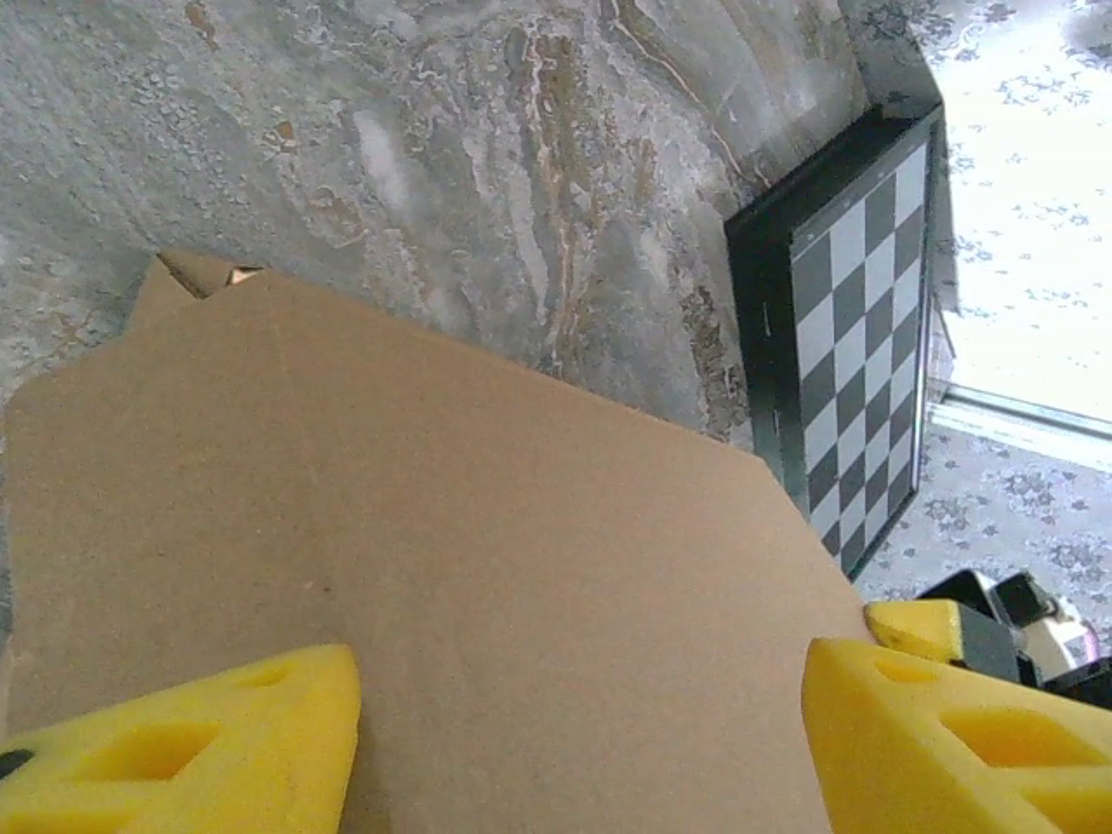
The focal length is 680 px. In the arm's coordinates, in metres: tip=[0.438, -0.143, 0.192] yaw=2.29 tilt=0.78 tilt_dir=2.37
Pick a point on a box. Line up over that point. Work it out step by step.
Box: at (433, 522)
Where the gripper would land: (435, 573)
Error right in the picture ≈ 0.007 m
Error up in the picture ≈ 0.002 m
Picture right, in the arm's axes = (cos(yaw), sin(yaw)) = (cos(2.29), sin(2.29)) = (-0.659, 0.752)
Picture up, in the arm's axes = (-sin(yaw), cos(yaw)) = (-0.752, -0.659)
Move = error right × picture right + error up × picture up = 0.007 × (-0.659, 0.752) + 0.002 × (-0.752, -0.659) = (-0.006, 0.004) m
Goal = tip + move = (0.438, -0.143) + (-0.006, 0.004) = (0.432, -0.139) m
Distance to move = √((-0.006)² + 0.004²) = 0.007 m
Lined up before moving (within 0.02 m)? 0.007 < 0.02, so yes
